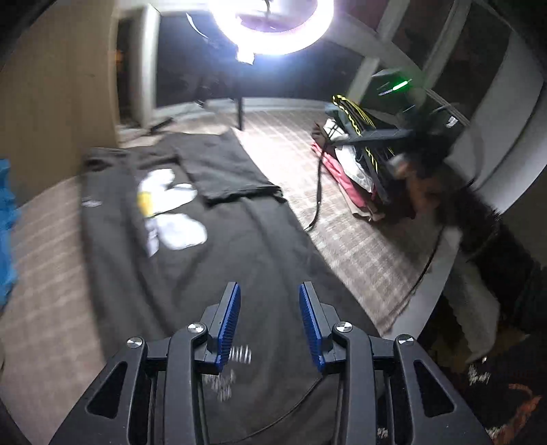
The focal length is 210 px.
farther one between the point at column 388, row 303 and the checked bed cover at column 341, row 213: the checked bed cover at column 341, row 213
distance from camera to the point at column 244, row 129: 495 millimetres
distance camera to the point at column 289, row 406: 195 millimetres
the point at column 258, row 358 observed depth: 222 millimetres
distance from camera to the point at column 143, row 121: 420 millimetres
closest to lens, the point at column 399, row 298 or the point at column 123, row 123: the point at column 399, row 298
